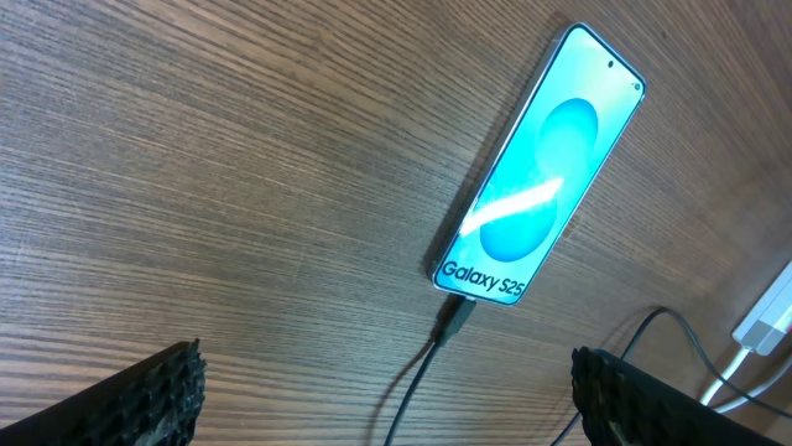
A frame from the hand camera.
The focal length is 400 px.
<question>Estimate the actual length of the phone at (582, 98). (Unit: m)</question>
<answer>0.146</answer>
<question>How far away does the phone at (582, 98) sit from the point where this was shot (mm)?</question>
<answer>201</answer>
